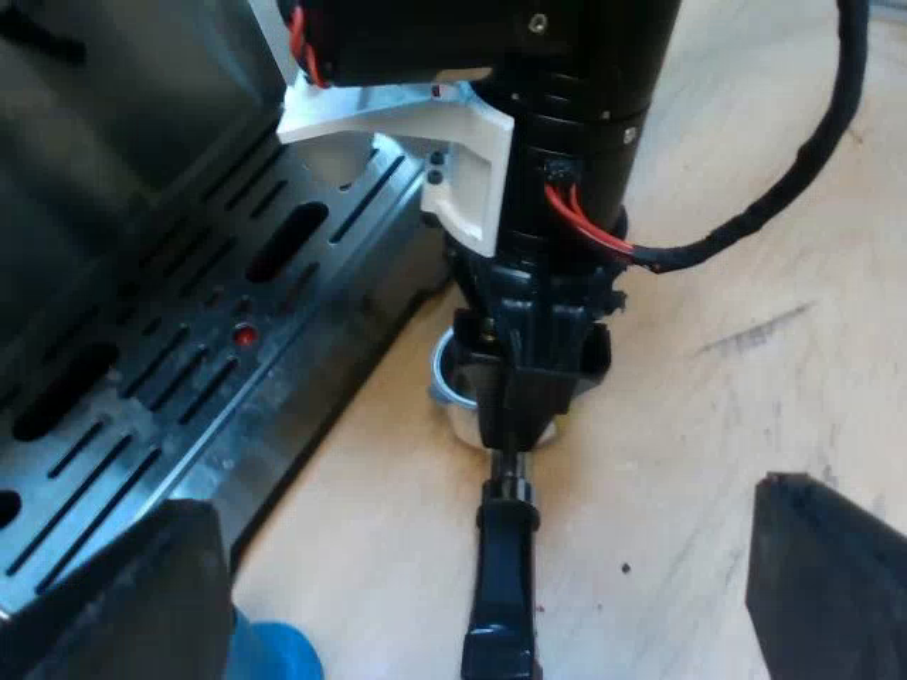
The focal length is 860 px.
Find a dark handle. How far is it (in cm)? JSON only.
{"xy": [499, 648], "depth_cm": 30.6}
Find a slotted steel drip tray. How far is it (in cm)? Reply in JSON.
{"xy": [187, 371], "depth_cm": 36.5}
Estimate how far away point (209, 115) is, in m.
0.447
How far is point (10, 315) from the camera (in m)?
0.380
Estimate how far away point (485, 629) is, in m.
0.310
